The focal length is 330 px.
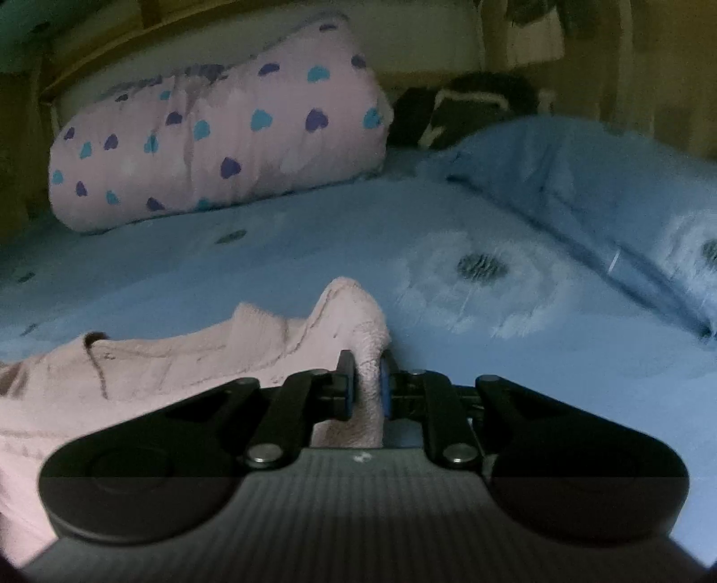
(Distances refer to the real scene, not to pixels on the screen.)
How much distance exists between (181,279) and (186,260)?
2.68 inches

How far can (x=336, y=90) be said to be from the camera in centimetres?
54.1

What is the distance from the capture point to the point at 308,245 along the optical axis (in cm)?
41.5

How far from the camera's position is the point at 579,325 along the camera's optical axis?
21.8cm

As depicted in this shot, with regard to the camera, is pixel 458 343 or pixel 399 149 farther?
pixel 399 149

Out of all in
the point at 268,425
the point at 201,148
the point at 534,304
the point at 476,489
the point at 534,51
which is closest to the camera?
the point at 476,489

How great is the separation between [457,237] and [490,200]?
0.16 m

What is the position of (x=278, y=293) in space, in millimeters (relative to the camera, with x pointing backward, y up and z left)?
(-315, -13, 82)

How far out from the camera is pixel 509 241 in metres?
0.35

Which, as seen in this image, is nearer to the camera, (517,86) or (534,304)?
(534,304)

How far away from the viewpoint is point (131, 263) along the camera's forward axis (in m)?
0.45

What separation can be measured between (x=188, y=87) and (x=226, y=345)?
0.65 meters

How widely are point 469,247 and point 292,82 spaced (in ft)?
1.49

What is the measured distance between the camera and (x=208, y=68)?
669mm

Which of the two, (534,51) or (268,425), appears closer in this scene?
(268,425)

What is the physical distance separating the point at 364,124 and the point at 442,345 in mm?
483

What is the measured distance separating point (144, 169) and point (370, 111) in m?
0.47

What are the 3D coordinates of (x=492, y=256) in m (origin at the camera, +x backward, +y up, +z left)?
(-0.330, 0.025, -0.135)

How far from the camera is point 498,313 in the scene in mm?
250

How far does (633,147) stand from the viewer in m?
0.36

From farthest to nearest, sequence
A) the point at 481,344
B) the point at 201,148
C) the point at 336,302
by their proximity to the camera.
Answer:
the point at 201,148 → the point at 481,344 → the point at 336,302

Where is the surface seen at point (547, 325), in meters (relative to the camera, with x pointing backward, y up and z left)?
(-0.225, -0.035, -0.141)

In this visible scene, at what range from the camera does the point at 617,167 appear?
0.32m
